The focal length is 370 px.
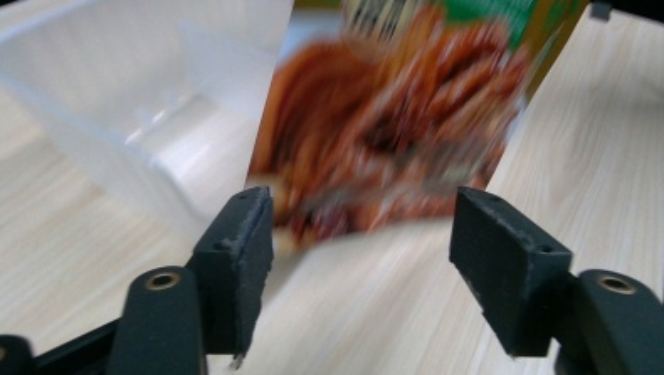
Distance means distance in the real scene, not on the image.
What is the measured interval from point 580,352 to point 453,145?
5.40 inches

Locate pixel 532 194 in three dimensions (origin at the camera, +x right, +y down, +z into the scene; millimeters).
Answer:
(142, 5, 257)

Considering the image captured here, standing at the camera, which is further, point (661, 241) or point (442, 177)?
point (661, 241)

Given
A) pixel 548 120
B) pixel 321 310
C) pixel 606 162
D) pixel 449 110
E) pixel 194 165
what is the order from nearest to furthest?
pixel 449 110 → pixel 321 310 → pixel 194 165 → pixel 606 162 → pixel 548 120

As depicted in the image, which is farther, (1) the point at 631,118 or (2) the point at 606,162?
(1) the point at 631,118

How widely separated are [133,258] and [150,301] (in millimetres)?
170

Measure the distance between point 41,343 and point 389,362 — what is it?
0.564 feet

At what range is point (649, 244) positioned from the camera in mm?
236

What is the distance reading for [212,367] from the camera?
0.575 ft

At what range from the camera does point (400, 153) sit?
0.182m

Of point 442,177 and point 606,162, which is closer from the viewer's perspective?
point 442,177

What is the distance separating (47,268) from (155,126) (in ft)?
0.387

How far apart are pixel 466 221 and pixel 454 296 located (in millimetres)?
129

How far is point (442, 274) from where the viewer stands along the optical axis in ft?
0.703

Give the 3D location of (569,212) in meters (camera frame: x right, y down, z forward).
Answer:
(0.163, 0.017, 0.249)

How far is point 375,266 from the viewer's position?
0.215m

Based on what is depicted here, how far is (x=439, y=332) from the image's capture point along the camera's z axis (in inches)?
7.61

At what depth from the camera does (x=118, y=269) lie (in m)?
0.202

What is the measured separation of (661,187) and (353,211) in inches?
9.68

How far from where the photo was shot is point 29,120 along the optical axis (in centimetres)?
26.9

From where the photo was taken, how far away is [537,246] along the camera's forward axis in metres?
0.071

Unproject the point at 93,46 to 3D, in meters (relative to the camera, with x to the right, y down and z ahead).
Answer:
(-0.140, -0.083, 0.213)

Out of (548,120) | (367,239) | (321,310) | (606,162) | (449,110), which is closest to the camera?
(449,110)
